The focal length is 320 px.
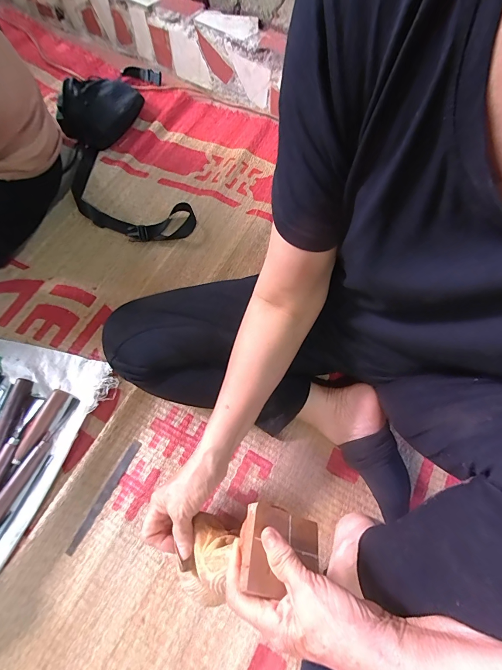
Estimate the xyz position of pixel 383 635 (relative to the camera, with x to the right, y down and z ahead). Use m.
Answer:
(0.094, 0.213, 0.226)

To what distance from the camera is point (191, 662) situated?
0.40 metres

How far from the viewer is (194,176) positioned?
703mm

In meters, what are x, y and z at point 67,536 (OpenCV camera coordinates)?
(-0.251, 0.276, 0.437)

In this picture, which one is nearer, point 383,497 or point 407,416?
point 407,416

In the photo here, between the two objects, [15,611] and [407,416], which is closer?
[407,416]

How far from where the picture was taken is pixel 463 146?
6.44 inches

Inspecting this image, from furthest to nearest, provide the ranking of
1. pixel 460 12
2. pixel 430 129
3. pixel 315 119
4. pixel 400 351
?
1. pixel 400 351
2. pixel 315 119
3. pixel 430 129
4. pixel 460 12

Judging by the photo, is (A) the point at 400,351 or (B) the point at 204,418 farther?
(B) the point at 204,418

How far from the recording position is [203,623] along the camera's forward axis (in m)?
0.41

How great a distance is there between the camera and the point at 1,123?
478 mm

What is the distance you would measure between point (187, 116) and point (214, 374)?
2.187 feet

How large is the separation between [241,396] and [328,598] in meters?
0.20

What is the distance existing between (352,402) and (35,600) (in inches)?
19.41

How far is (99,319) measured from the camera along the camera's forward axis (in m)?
0.57

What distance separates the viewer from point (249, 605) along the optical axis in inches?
10.26

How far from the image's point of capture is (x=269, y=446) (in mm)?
500

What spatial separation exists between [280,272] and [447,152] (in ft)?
0.56

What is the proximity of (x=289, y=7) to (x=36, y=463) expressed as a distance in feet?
3.35

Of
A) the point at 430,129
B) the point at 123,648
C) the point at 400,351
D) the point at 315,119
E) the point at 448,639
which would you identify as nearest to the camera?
the point at 430,129

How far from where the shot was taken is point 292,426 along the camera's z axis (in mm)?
509

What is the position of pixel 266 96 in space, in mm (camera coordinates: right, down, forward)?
(36, -564, 755)

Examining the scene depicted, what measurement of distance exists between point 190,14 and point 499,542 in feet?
3.32
